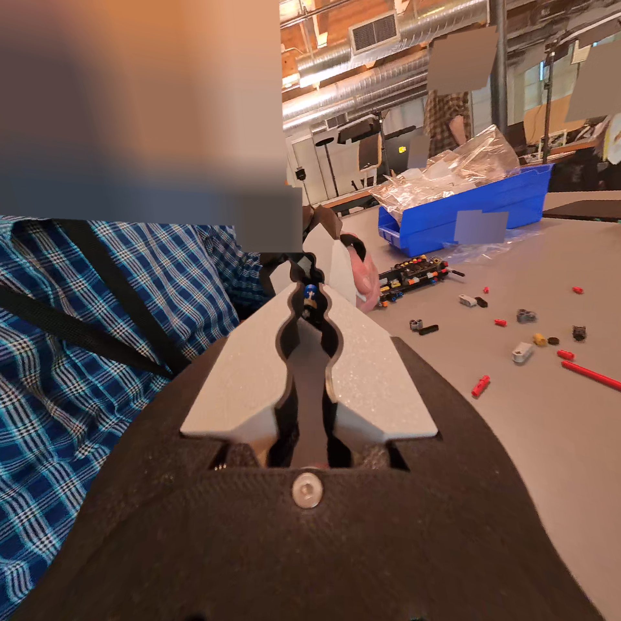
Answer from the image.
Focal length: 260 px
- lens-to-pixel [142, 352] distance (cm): 21.2
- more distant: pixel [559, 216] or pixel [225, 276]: pixel [559, 216]
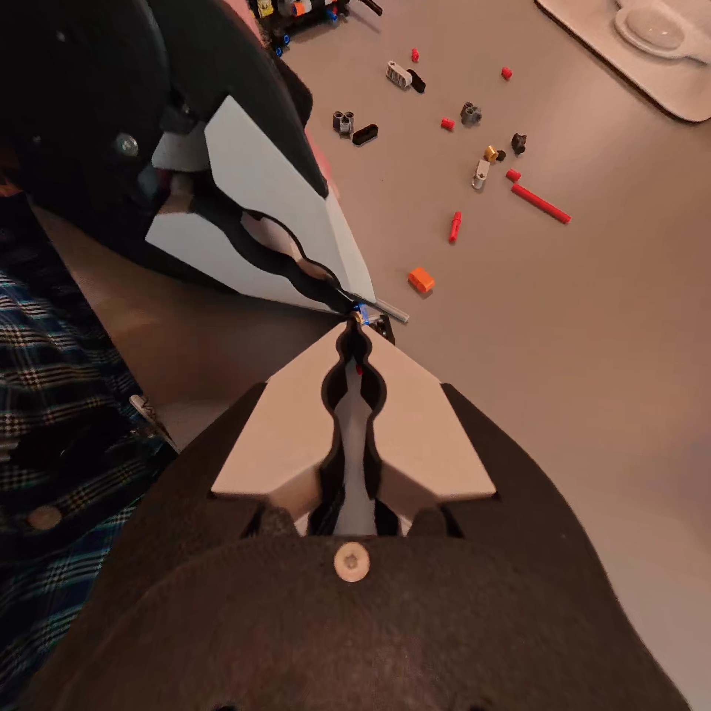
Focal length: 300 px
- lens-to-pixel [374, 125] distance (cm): 22.3
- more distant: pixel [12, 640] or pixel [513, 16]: pixel [513, 16]
